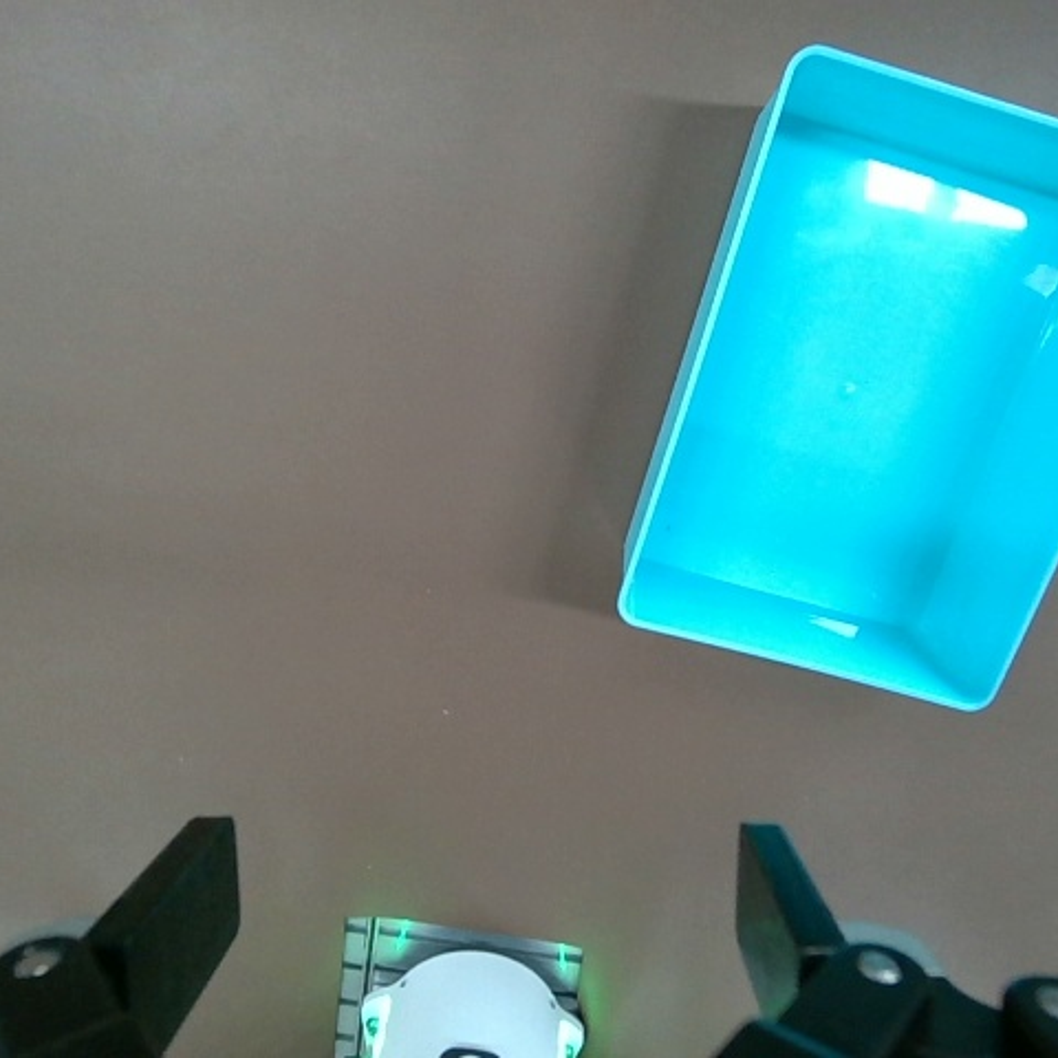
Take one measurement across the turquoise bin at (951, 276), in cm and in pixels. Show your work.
Actual span: about 32.0 cm
Edges: (833, 673), (1011, 105)
Span in the image = sqrt((1011 - 833)^2 + (673 - 105)^2) = 595 px
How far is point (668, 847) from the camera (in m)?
0.668
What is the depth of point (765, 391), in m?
0.564
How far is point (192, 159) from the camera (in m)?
0.526
